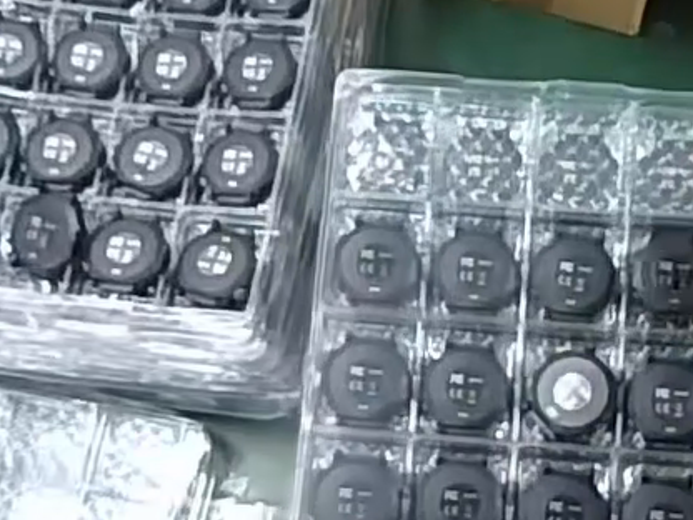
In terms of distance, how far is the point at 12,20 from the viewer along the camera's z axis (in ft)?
2.299

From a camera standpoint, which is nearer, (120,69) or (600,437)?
(600,437)

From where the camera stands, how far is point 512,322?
0.537 m

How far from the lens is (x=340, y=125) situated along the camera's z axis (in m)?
0.589

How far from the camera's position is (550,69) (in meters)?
0.894

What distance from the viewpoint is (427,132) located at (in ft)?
1.909

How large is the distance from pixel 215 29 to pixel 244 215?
0.142m

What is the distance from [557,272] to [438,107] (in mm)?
126

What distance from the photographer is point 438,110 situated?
580mm

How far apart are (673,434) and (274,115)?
0.329 meters

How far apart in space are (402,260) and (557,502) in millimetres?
167

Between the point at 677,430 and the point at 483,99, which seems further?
the point at 483,99

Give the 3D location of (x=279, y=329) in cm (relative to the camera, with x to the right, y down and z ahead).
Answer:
(-4.3, 4.7, 62.8)

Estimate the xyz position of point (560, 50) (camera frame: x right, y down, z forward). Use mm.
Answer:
(203, -196, 887)

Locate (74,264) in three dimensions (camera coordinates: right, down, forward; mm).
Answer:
(-165, 5, 611)

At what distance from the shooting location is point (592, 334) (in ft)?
1.758

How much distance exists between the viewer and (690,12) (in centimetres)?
85.6

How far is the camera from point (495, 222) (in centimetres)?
55.8

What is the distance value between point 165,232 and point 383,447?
20.3cm

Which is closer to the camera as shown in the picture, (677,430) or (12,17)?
(677,430)

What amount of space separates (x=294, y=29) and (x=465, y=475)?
1.071ft

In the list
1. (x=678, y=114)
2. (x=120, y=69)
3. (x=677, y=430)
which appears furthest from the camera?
(x=120, y=69)

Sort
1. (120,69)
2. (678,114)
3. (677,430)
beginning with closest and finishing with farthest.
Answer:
(677,430), (678,114), (120,69)
